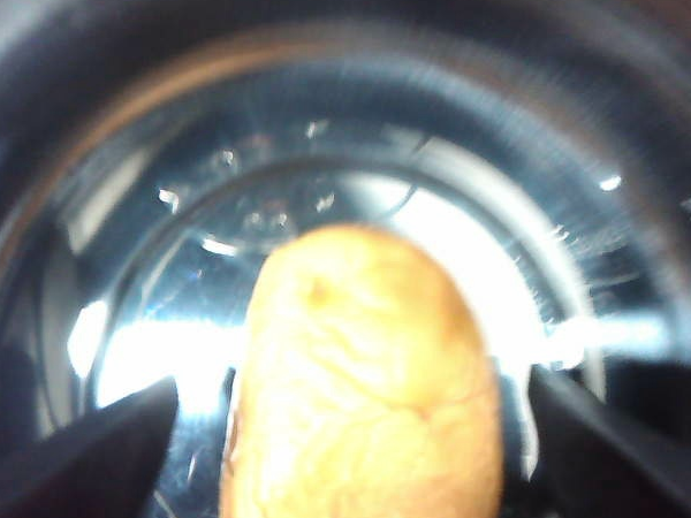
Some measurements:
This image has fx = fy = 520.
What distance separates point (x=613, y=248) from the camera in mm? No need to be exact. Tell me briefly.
It's 124 mm away.
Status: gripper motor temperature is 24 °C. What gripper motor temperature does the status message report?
The reported gripper motor temperature is 24 °C.
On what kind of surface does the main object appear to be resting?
It appears to be resting inside a shiny, round metallic container.
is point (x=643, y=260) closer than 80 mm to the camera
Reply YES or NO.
NO.
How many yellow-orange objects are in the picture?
Just one.
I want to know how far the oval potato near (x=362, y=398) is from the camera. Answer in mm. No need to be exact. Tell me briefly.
I'd estimate 88 mm.
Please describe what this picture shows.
The picture shows a wrinkled, yellow-orange, potato-like object in a shiny, round metallic vessel, with dark gripper fingers visible at the lower left and right edges.
